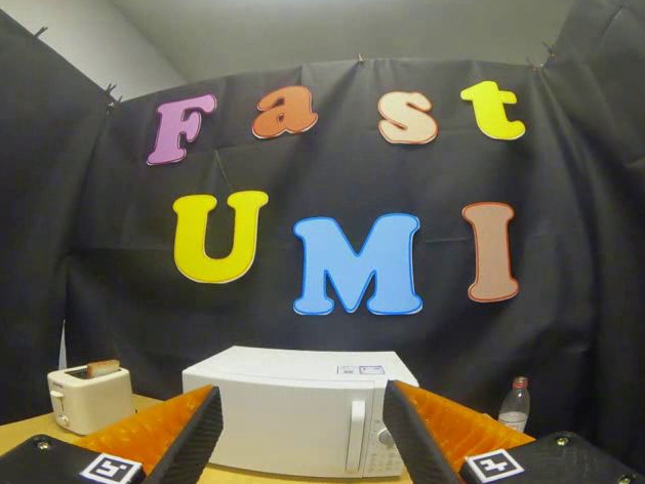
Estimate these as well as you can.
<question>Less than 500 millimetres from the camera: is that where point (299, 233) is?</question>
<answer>Nope.</answer>
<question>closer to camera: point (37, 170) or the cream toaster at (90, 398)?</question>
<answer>The cream toaster at (90, 398).</answer>
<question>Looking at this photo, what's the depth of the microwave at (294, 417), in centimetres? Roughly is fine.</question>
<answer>47 centimetres.</answer>
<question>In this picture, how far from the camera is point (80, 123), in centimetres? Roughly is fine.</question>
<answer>102 centimetres.</answer>
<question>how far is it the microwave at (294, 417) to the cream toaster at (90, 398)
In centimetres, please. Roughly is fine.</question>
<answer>47 centimetres.</answer>
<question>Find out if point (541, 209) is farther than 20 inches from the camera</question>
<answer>Yep.</answer>
